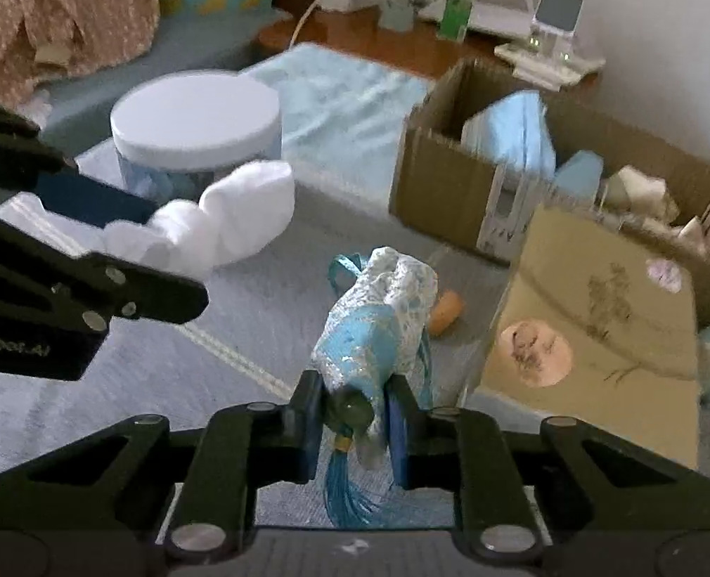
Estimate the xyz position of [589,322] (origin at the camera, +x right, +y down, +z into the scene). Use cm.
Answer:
(9.6, 1.5, 20.0)

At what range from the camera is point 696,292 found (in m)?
0.249

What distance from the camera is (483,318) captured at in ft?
0.913

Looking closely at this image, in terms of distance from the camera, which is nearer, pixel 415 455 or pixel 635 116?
pixel 415 455

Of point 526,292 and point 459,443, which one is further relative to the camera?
point 526,292

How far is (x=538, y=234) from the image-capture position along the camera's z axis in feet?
0.790

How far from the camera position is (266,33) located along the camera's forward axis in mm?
731

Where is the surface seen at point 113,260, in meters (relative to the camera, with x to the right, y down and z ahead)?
(-0.075, -0.008, 0.151)

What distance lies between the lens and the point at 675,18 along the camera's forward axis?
0.716 meters

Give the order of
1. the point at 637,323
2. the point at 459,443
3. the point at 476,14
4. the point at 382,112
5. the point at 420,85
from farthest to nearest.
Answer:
the point at 476,14 > the point at 420,85 > the point at 382,112 > the point at 637,323 > the point at 459,443

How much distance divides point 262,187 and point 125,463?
0.161 m

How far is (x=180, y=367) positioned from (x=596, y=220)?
223 millimetres

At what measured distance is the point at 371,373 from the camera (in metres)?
0.130

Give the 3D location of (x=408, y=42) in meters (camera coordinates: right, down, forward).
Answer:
(0.082, -0.378, 0.744)

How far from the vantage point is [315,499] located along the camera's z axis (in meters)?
0.195

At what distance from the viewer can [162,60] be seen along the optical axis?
0.668 metres

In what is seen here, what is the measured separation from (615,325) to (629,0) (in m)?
0.853

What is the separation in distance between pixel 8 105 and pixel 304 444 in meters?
0.701

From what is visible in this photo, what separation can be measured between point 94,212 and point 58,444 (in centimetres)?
10.3

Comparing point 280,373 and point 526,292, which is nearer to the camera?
point 526,292

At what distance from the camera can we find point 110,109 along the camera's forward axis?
1.978 ft

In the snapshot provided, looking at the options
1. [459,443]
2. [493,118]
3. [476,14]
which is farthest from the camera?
[476,14]

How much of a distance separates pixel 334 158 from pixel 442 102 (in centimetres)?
9.0
